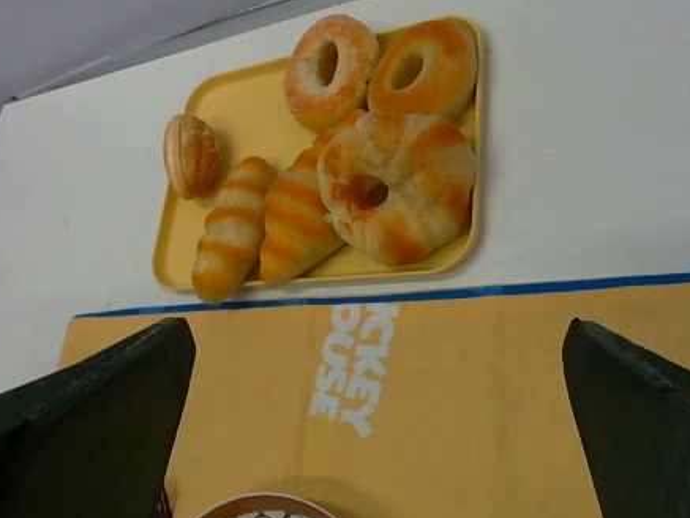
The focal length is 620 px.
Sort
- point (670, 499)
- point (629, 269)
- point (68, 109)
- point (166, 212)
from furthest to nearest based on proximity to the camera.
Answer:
point (68, 109)
point (166, 212)
point (629, 269)
point (670, 499)

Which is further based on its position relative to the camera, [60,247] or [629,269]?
[60,247]

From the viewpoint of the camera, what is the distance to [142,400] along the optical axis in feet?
0.40

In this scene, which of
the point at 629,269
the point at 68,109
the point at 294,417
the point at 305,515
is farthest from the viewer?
the point at 68,109

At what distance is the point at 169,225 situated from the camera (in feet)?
1.95

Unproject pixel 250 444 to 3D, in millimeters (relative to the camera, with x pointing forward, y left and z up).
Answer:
(471, 70, -138)

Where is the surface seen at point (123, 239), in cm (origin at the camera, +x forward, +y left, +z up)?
(62.3, 21.8, 2.0)

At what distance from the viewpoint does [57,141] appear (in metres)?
0.74

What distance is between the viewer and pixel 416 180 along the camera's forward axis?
0.41 metres

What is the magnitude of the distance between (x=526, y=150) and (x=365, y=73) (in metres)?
0.15

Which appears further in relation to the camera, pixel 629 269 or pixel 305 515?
pixel 305 515

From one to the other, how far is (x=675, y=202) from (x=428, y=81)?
0.19 m

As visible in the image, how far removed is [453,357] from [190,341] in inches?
11.27

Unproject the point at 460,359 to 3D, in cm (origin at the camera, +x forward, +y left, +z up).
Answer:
(41.1, -7.7, -6.6)

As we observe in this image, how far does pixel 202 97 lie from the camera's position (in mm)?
630

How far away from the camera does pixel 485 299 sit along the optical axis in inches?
16.37

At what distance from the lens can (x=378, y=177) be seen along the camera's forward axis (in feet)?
1.43

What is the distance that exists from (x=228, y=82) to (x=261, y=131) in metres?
0.08

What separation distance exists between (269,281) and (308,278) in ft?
0.10

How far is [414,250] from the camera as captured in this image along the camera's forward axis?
42.3cm

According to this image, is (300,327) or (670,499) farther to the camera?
(300,327)

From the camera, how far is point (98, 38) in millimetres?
734

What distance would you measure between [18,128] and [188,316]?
1.432ft
